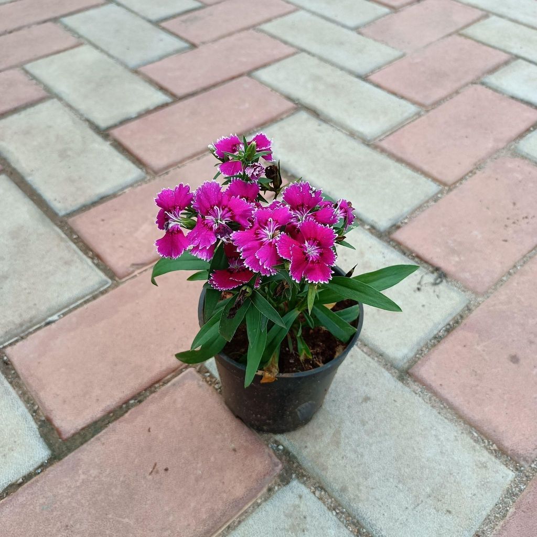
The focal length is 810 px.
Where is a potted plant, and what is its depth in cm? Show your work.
Pixel: (268, 283)
Opposite edges: (225, 137), (309, 419)
Span in the image = √((309 - 225)² + (419 - 137)²) = 294 px
Actual span ≈ 21.1 cm
Depth = focal length × actual span / span in the image = 810 × 21.1 / 294 = 58.1 cm
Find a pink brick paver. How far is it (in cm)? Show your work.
Pixel: (107, 350)
Opposite edges: (35, 396), (199, 290)
Span in the image = √((199 - 35)² + (396 - 290)²) = 195 px
Actual span ≈ 18.5 cm
Depth = focal length × actual span / span in the image = 810 × 18.5 / 195 = 76.8 cm
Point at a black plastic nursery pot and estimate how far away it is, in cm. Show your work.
Pixel: (280, 393)
Opposite edges: (223, 395), (330, 385)
Span in the image = √((330 - 223)² + (395 - 385)²) = 107 px
Actual span ≈ 8.8 cm
Depth = focal length × actual span / span in the image = 810 × 8.8 / 107 = 66.6 cm
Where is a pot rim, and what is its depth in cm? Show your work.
Pixel: (300, 373)
Opposite edges: (201, 325), (349, 351)
Span in the image = √((349 - 201)² + (351 - 325)²) = 150 px
Actual span ≈ 11.8 cm
Depth = focal length × actual span / span in the image = 810 × 11.8 / 150 = 63.7 cm
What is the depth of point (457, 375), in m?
0.754
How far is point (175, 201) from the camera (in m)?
0.539
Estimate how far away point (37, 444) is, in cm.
70.0
